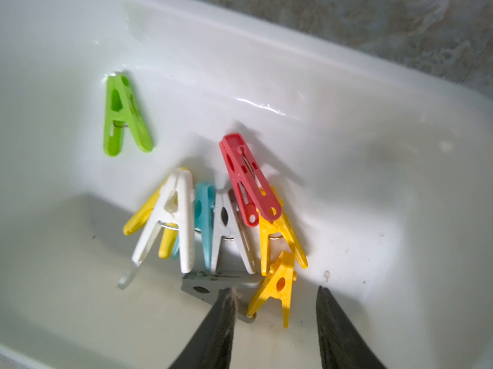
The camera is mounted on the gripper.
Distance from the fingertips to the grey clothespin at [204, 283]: 69 mm.
